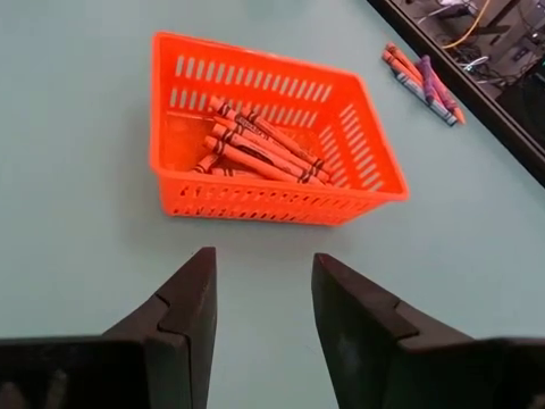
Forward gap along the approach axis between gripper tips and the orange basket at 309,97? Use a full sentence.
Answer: Looking down the gripper's axis, the fingertips are behind the orange basket at 309,97 by 19 centimetres.
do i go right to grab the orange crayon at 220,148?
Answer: no
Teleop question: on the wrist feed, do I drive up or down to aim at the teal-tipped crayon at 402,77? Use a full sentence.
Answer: From the wrist cam's viewpoint, getting the tool on the teal-tipped crayon at 402,77 means going up.
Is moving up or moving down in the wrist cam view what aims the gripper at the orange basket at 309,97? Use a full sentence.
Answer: Going by the hand-eye camera, the hand must shift toward the orange basket at 309,97 up.
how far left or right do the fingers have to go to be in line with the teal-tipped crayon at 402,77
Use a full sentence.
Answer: Taken left-right from the claw, the teal-tipped crayon at 402,77 is located 17 centimetres right.
